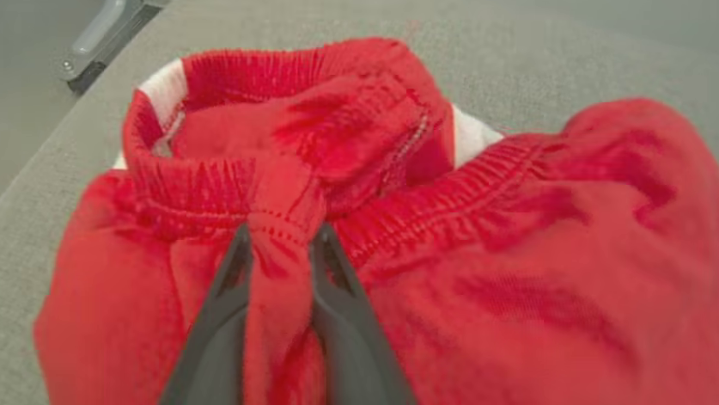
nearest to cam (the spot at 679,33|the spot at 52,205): the spot at 52,205
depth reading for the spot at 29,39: 72 centimetres
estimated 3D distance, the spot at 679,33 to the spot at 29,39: 101 centimetres
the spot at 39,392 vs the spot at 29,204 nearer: the spot at 39,392
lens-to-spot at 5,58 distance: 69 centimetres
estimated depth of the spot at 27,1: 77 centimetres
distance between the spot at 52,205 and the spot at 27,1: 92 centimetres
